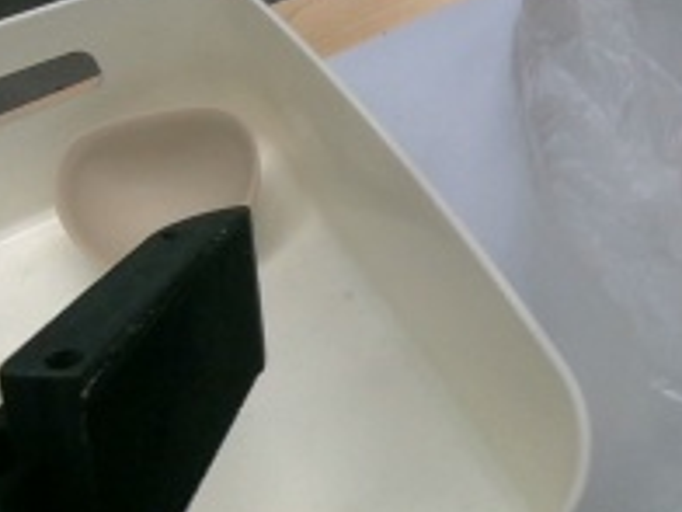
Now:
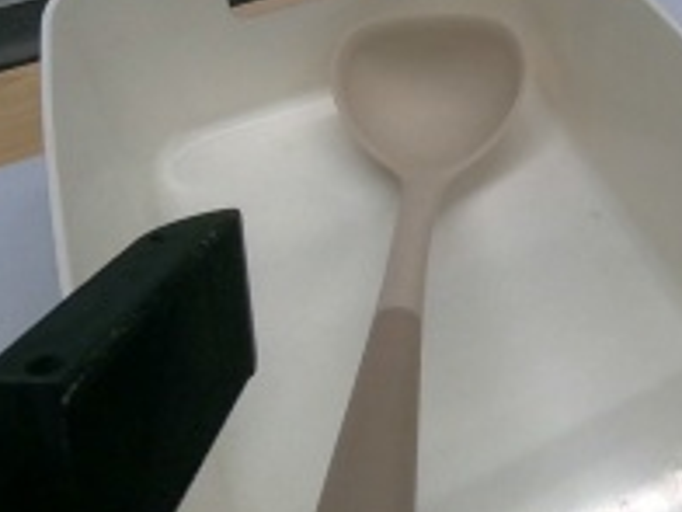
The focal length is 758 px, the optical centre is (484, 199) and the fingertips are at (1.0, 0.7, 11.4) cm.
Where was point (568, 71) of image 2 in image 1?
[303, 150]
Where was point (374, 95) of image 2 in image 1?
[105, 205]
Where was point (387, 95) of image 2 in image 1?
[121, 202]
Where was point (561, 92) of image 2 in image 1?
[305, 171]
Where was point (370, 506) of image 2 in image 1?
out of view
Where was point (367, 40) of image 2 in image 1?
[92, 148]
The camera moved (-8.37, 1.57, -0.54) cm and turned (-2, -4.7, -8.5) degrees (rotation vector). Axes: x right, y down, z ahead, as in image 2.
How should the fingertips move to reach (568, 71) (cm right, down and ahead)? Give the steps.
Same point in image 1: (303, 150)
Lens distortion: small
Without the rotation = (303, 150) rotated by (2, 4.7, 8.5) degrees = (378, 103)
Disparity in x = 378 - 568 = -190 px
Pixels from centre = 378 - 484 = -106 px
Depth = (focal length * move right - pixels from centre * move ahead) / disparity = (758 * (-8.37) - (-106) * (-0.54)) / (-190) = (-6344.46 - 57.24) / (-190) = -6401.7 / (-190) = 33.7 cm
Right of the camera = (x - centre x) * depth / focal length = (568 - 484) * 33.7 / 758 = 3.7 cm
Down from the camera = (y - centre y) * depth / focal length = (71 - 199) * 33.7 / 758 = -5.7 cm
Offset = (right, down, depth) - fingertips = (3.7, -5.7, 33.7) - (1.0, 0.7, 11.4) = (2.7, -6.4, 22.3) cm
Is that point where the fingertips would close? no
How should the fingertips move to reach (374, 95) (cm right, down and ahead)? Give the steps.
Same point in image 1: (105, 205)
Lens distortion: small
Without the rotation = (105, 205) rotated by (2, 4.7, 8.5) degrees = (184, 129)
Disparity in x = 184 - 374 = -190 px
Pixels from centre = 184 - 484 = -300 px
Depth = (focal length * move right - pixels from centre * move ahead) / disparity = (758 * (-8.37) - (-300) * (-0.54)) / (-190) = (-6344.46 - 162) / (-190) = -6506.46 / (-190) = 34.2 cm
Right of the camera = (x - centre x) * depth / focal length = (374 - 484) * 34.2 / 758 = -5.0 cm
Down from the camera = (y - centre y) * depth / focal length = (95 - 199) * 34.2 / 758 = -4.7 cm
Offset = (right, down, depth) - fingertips = (-5.0, -4.7, 34.2) - (1.0, 0.7, 11.4) = (-6.0, -5.4, 22.8) cm
Is that point where the fingertips would close? no
